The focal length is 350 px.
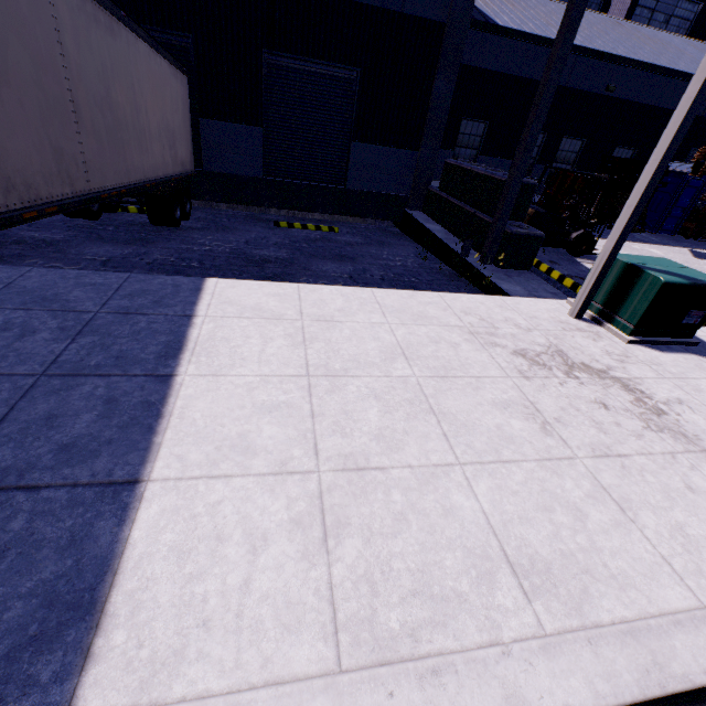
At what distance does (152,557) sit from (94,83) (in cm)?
663

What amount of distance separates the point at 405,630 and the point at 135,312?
440 centimetres

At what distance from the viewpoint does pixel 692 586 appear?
8.17 feet

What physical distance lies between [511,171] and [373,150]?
613 centimetres

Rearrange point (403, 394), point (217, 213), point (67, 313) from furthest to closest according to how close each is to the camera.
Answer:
point (217, 213) → point (67, 313) → point (403, 394)

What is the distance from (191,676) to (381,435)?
204 cm

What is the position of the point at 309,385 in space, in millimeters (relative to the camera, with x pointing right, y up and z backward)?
(-460, -344, -3729)

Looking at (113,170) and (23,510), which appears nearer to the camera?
(23,510)

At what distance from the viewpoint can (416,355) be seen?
452 centimetres

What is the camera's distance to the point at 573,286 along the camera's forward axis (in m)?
8.05

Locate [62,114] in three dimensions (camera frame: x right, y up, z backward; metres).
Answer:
(-3.69, 3.03, -4.48)

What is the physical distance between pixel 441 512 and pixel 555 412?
82.3 inches

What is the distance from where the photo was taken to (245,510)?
2494 mm

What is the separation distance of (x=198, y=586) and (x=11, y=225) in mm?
4072

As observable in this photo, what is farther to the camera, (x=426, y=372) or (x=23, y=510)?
(x=426, y=372)

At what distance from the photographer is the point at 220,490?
259 centimetres

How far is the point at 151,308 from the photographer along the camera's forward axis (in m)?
4.57

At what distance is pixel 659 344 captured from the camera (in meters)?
5.86

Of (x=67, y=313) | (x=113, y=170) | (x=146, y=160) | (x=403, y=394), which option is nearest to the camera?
(x=403, y=394)

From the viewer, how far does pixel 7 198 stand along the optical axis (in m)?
3.60

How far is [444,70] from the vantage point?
37.5 ft

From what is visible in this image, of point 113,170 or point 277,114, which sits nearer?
point 113,170

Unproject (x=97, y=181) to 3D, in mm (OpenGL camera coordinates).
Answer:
(-3903, 2621, -5395)
